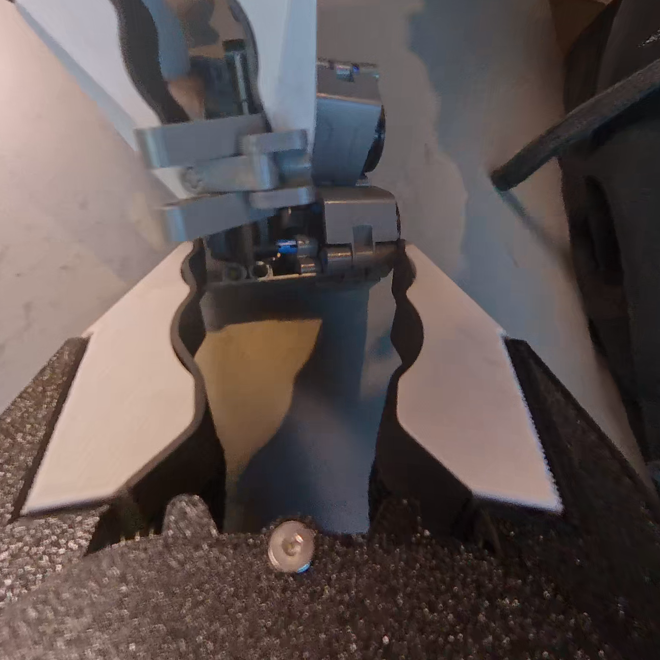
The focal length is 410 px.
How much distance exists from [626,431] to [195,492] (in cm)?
20.9

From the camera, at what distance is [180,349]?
8.7cm

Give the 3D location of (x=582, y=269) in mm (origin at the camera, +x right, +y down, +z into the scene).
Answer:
(128, -34, 219)

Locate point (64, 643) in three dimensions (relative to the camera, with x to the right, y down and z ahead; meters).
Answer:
(-0.029, 0.033, 0.046)

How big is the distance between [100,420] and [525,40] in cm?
31.0

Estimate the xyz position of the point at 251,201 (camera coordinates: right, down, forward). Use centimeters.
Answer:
(-1.9, -3.1, 9.3)

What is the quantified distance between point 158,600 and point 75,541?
17mm

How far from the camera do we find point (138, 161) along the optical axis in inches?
5.92

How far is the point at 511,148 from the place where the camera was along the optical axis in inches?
8.77

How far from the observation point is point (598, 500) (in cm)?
6.8

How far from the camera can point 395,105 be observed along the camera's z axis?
0.201m

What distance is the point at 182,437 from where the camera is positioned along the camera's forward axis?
2.77 inches

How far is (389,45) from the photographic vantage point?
20.8cm

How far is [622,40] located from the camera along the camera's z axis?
7.00 inches

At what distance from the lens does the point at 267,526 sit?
0.475 feet
